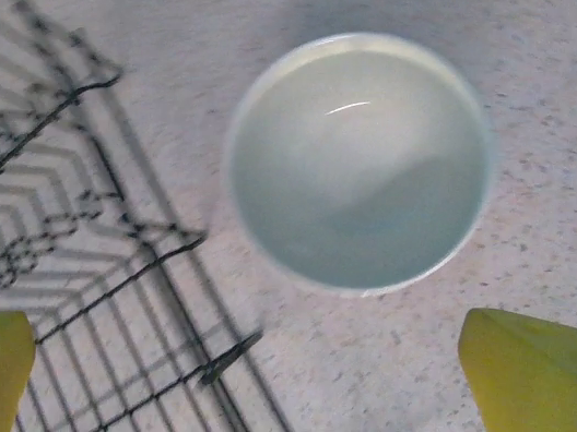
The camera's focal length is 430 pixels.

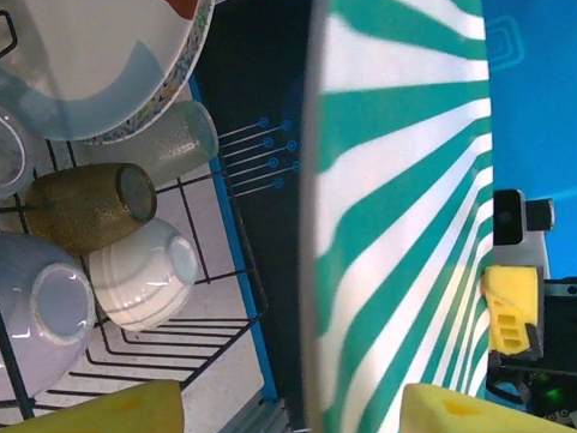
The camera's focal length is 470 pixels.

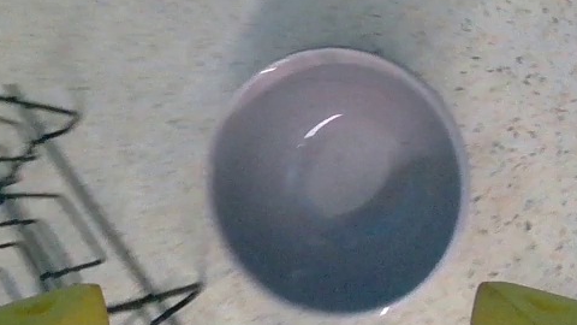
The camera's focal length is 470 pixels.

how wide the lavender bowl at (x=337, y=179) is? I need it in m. 0.109 m
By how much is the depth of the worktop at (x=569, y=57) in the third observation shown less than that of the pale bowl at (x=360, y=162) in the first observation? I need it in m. 0.047 m
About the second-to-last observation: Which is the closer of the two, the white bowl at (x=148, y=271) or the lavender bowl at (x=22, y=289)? The lavender bowl
